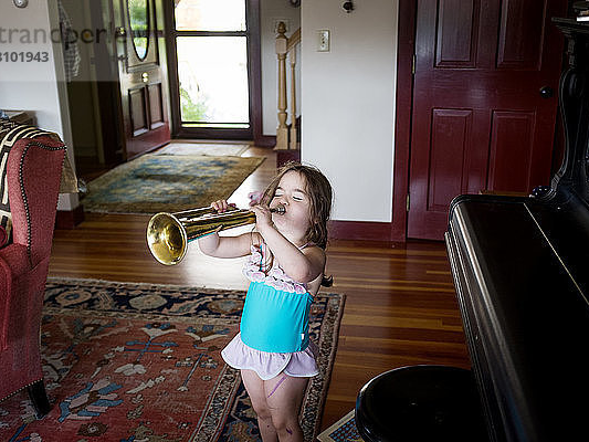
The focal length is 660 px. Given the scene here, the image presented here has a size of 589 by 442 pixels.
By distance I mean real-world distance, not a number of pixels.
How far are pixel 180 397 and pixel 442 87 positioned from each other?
223 cm

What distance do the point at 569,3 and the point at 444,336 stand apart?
1807 millimetres

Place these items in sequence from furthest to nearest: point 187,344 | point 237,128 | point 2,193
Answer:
point 237,128
point 187,344
point 2,193

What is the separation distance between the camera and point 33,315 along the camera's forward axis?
2.17 metres

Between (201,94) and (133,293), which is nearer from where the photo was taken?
(133,293)

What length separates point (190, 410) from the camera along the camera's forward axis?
87.5 inches

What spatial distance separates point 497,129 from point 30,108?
2.80m

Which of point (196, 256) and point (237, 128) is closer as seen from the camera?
point (196, 256)

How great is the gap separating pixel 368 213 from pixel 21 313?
2271 millimetres

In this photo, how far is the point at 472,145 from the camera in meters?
3.66

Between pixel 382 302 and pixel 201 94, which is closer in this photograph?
pixel 382 302

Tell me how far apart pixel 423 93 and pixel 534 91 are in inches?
22.7

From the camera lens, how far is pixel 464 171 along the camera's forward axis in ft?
12.2

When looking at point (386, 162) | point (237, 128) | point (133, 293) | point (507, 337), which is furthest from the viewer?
point (237, 128)

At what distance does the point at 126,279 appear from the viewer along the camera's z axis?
134 inches

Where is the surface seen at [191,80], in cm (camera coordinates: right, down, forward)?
(-110, -151, 710)

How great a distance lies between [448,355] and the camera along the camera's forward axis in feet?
8.49

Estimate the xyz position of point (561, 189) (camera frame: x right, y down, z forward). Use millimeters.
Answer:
(755, -89, 1866)

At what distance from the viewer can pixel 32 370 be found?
2167 mm

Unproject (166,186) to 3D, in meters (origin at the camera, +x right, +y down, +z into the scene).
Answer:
(-1.00, -0.27, 5.19)

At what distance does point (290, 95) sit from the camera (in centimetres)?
664

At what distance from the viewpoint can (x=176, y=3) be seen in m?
6.89

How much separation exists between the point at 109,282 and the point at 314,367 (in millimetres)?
1906
